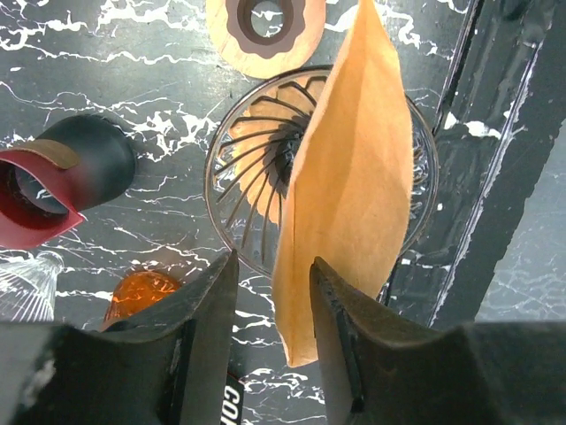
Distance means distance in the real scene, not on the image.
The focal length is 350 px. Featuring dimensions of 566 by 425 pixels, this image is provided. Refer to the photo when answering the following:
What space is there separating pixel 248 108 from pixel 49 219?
233 mm

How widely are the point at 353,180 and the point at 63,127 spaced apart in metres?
0.290

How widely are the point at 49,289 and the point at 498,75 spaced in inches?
20.71

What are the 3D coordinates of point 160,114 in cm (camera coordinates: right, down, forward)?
(-11.6, -10.0, 34.5)

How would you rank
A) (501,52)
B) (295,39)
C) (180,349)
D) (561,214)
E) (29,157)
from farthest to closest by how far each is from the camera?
(561,214) > (501,52) > (295,39) > (29,157) > (180,349)

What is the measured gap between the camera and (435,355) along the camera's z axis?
0.039 meters

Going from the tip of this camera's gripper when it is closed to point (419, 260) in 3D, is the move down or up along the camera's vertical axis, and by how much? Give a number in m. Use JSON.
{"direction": "down", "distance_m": 0.036}

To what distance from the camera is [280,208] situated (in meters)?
0.221

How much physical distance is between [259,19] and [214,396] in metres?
0.311

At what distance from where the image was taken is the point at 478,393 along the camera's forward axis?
3.1 centimetres

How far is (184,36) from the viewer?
0.316 metres

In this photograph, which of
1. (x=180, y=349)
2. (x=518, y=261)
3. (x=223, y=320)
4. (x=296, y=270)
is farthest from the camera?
(x=518, y=261)

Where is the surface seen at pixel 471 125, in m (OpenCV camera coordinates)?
(0.198, -0.091, 0.349)

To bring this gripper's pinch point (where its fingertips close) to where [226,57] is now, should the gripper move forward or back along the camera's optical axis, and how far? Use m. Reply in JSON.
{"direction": "forward", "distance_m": 0.150}

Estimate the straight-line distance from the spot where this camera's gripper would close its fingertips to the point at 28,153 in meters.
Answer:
0.216

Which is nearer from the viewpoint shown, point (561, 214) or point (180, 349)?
point (180, 349)

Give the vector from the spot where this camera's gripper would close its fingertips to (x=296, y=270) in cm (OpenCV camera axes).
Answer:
(1.0, 0.4, -0.4)

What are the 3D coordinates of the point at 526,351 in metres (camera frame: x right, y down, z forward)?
(0.023, 0.012, 0.031)

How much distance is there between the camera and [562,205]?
0.385m

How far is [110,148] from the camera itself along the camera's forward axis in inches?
13.09

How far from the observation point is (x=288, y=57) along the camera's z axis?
0.299 m

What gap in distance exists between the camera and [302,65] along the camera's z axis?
1.019 feet

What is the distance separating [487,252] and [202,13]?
40.2 centimetres

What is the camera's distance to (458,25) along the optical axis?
31.2cm

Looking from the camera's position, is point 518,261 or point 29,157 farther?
point 518,261

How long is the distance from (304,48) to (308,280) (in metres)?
0.226

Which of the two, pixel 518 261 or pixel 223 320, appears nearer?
pixel 223 320
